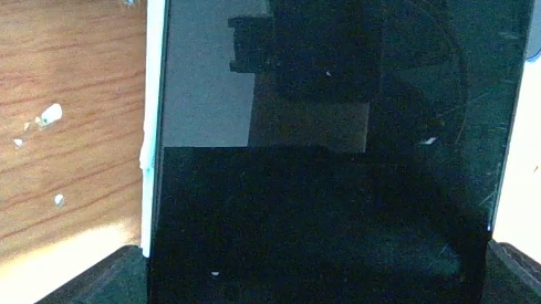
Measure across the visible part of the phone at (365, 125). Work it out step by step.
Physical span ≈ 7.0 cm
Edges: (159, 101), (506, 142)
Span in the image = √((506 − 159)² + (142 − 101)²) = 349 px
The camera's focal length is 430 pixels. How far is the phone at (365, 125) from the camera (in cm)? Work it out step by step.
Distance = focal length × physical span / span in the image = 430 × 7.0 / 349 = 8.6 cm
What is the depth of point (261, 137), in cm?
8.4
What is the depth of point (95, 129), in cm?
10.6
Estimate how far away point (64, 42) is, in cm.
10.0
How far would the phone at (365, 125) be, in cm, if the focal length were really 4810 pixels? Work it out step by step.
Distance = focal length × physical span / span in the image = 4810 × 7.0 / 349 = 96.5 cm
